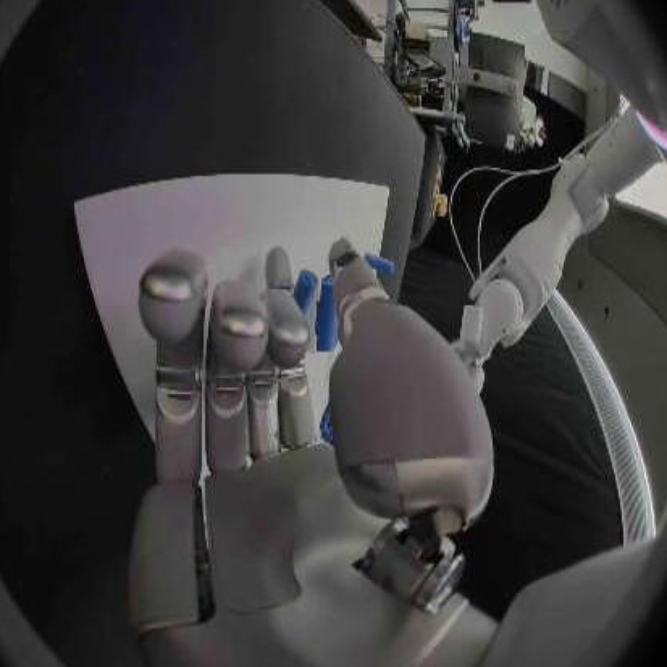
In the comparison between the surface at x=406, y=197 and the surface at x=226, y=109, the closer to the camera is the surface at x=226, y=109.
Checking the surface at x=335, y=213 against the surface at x=289, y=133, the farther from the camera turns out to be the surface at x=335, y=213.
The surface at x=134, y=472 has a depth from the camera of 9 centimeters.
As far as I can tell, the surface at x=444, y=202 is 181 centimeters from the camera.
The estimated depth of the surface at x=474, y=343 from the camera is 33 centimeters.
